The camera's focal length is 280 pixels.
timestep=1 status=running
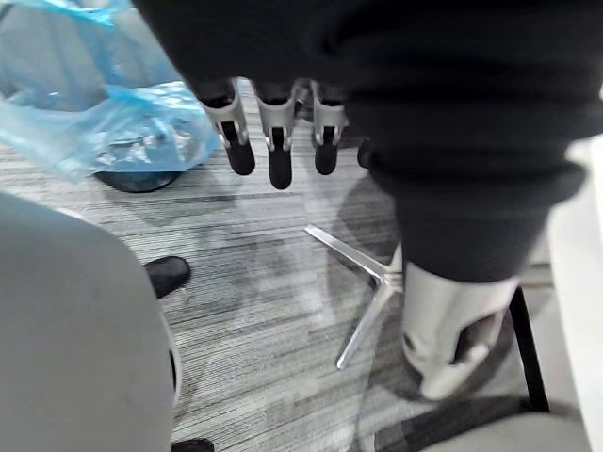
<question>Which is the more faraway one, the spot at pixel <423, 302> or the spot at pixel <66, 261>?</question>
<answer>The spot at pixel <66, 261>.</answer>
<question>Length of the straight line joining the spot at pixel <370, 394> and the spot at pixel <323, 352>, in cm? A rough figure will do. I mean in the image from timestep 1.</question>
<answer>Approx. 16 cm.</answer>
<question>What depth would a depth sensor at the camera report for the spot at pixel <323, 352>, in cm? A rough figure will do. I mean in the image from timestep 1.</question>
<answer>Approx. 64 cm.</answer>
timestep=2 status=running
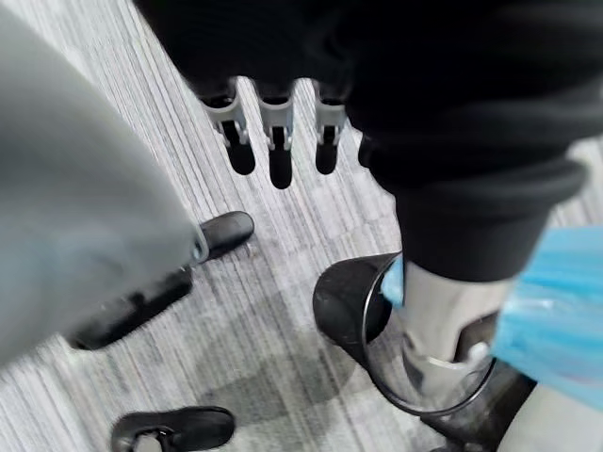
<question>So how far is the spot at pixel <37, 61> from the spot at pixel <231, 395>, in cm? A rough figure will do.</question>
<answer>Approx. 57 cm.</answer>
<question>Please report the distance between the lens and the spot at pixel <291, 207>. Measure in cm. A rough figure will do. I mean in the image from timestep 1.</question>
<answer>Approx. 67 cm.</answer>
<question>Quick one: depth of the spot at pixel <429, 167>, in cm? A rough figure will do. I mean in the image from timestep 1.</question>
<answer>Approx. 5 cm.</answer>
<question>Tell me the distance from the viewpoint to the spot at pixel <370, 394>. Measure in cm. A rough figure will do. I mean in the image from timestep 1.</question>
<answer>Approx. 67 cm.</answer>
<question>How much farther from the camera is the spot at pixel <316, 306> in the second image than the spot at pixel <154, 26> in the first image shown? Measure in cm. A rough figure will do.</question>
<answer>51 cm.</answer>
